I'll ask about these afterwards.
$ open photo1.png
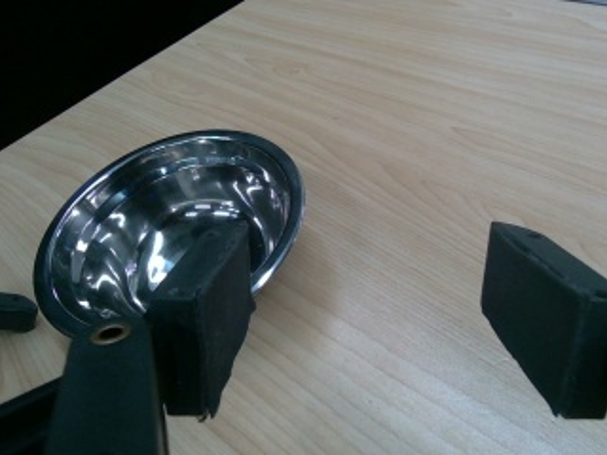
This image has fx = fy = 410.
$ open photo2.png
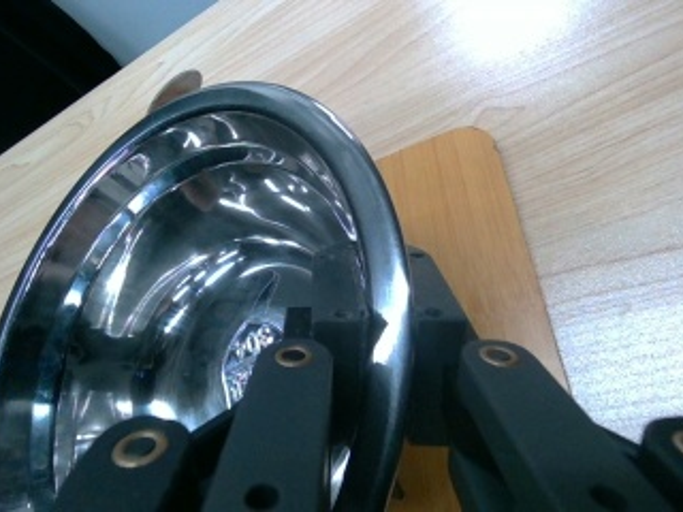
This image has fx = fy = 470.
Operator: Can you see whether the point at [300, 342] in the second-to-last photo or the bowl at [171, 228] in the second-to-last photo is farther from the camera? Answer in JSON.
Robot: {"result": "bowl at [171, 228] in the second-to-last photo"}
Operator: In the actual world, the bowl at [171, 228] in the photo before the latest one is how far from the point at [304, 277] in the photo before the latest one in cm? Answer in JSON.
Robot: {"result_cm": 8.6}
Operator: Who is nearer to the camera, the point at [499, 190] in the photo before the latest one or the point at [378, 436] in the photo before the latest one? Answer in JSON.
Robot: {"result": "point at [378, 436] in the photo before the latest one"}
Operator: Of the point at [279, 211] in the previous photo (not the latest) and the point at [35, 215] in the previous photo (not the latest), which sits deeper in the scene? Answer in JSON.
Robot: {"result": "point at [35, 215] in the previous photo (not the latest)"}
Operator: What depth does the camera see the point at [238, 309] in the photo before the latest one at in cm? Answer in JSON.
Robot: {"result_cm": 9.0}
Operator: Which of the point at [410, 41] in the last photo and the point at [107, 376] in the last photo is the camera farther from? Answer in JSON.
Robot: {"result": "point at [410, 41] in the last photo"}
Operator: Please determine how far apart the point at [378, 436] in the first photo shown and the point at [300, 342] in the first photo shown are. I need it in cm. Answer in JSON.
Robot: {"result_cm": 5.6}
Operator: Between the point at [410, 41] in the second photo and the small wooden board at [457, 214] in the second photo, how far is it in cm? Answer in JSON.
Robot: {"result_cm": 9.8}
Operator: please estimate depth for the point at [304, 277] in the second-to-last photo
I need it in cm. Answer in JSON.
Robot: {"result_cm": 22.6}
